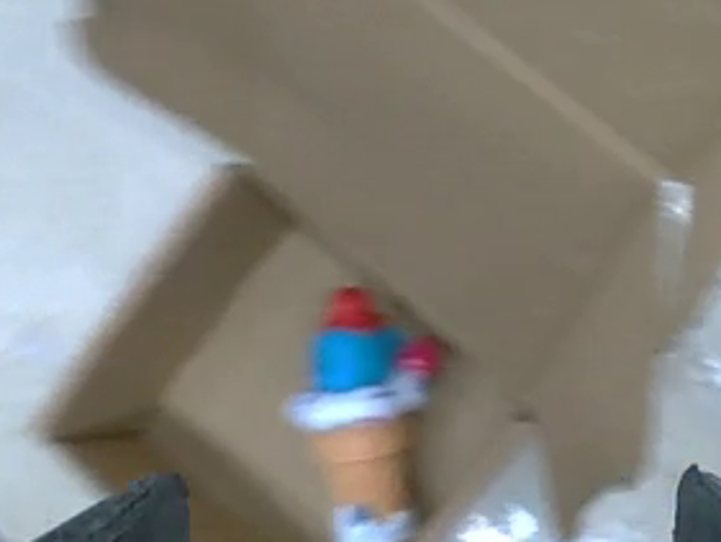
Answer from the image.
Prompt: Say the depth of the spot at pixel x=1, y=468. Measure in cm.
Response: 37.4 centimeters

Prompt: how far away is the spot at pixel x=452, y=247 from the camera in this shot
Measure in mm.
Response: 241 millimeters

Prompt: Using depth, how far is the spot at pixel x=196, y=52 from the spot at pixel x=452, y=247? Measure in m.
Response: 0.075 meters

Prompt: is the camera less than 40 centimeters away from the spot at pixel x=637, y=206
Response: yes

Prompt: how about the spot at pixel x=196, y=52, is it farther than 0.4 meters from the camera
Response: no

